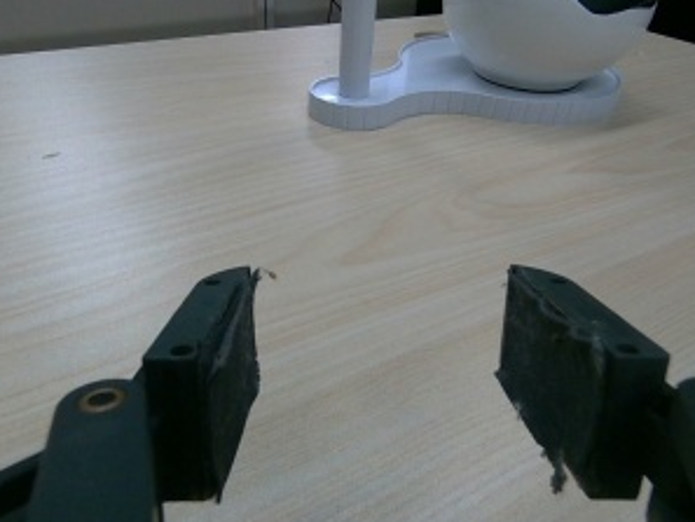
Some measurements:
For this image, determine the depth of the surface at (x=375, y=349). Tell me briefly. Depth: 17.3 centimeters.
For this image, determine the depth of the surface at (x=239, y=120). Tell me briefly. Depth: 31.8 centimeters.
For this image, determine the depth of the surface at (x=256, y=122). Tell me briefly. Depth: 31.7 centimeters.
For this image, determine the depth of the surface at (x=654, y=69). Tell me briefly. Depth: 45.7 centimeters.
